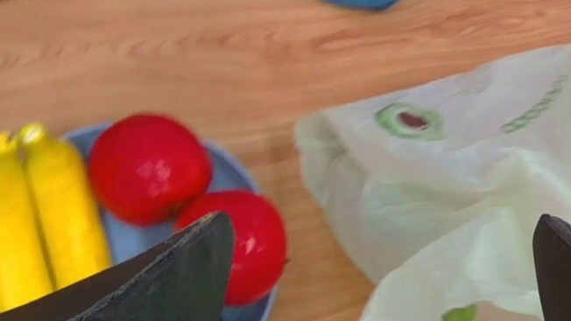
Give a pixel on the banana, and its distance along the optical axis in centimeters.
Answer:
(27, 220), 38.1 centimeters

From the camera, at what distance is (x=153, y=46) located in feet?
1.614

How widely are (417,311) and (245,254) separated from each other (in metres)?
0.139

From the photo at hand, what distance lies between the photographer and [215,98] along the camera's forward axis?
48.9 centimetres

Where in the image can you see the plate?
[128,240]

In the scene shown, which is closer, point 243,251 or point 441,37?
point 243,251

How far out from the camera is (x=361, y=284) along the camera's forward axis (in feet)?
1.525

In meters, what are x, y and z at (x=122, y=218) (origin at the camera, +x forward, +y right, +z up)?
(0.396, -0.104, -0.038)

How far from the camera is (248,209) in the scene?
382 millimetres

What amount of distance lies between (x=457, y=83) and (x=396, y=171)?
10.4 cm

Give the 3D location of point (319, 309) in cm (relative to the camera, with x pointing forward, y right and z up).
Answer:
(45.1, 2.8, -11.7)

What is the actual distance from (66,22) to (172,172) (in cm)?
17.9

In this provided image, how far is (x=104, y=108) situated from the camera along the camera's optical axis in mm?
466

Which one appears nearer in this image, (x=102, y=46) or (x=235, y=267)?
(x=235, y=267)

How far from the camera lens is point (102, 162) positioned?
1.271ft

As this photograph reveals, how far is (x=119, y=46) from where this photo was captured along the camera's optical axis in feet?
1.591

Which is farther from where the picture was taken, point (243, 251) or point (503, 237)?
point (243, 251)

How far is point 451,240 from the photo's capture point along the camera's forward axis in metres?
0.268

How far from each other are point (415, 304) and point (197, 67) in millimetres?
303
